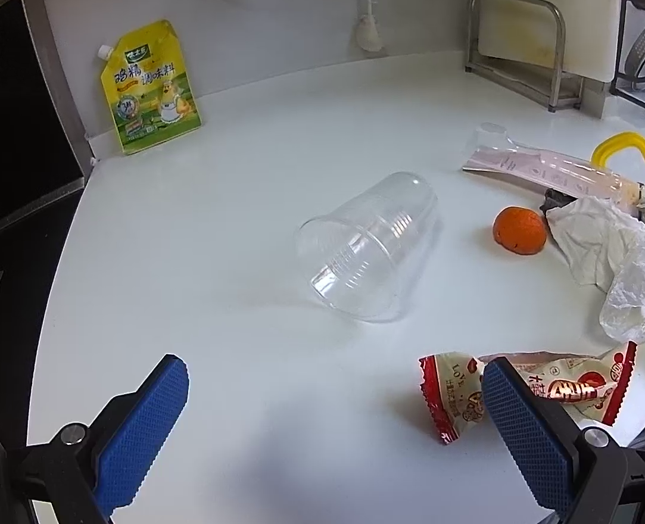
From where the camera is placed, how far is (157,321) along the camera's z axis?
23.9cm

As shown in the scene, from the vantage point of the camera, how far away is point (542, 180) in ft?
0.926

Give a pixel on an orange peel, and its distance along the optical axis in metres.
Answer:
[520,230], 0.234 metres

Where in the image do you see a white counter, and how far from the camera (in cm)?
(276, 423), 18.0 cm

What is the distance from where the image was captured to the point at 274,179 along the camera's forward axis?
0.355 m

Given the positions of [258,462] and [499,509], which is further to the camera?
[258,462]

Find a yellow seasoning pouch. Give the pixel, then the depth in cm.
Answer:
(151, 90), 43.6 cm

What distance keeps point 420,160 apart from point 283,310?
218 millimetres

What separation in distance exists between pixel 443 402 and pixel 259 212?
8.74 inches

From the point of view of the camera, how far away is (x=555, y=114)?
426mm

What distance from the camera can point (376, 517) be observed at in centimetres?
13.8

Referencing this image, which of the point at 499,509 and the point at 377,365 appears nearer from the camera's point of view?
the point at 499,509

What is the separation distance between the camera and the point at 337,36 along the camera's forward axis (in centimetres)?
49.5

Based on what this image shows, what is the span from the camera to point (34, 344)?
9.12 inches

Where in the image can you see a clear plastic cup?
[368,245]

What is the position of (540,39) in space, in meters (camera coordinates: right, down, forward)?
(0.318, -0.329, 0.392)

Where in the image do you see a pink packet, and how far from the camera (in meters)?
[545,170], 0.287 meters

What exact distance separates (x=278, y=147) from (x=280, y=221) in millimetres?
143

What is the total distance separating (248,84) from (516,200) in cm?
41.3

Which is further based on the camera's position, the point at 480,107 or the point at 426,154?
the point at 480,107

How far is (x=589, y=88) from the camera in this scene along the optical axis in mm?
413

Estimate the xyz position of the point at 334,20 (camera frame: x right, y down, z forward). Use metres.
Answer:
(0.015, -0.372, 0.475)
